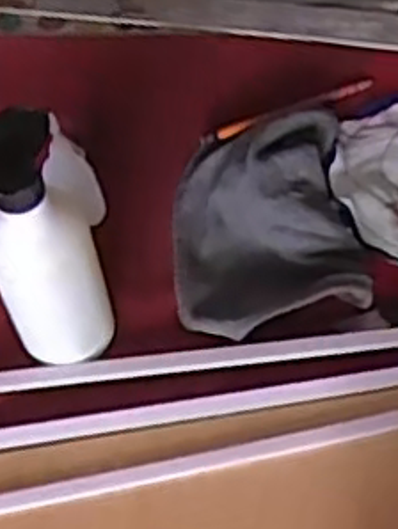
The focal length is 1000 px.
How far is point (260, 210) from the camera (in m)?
0.75
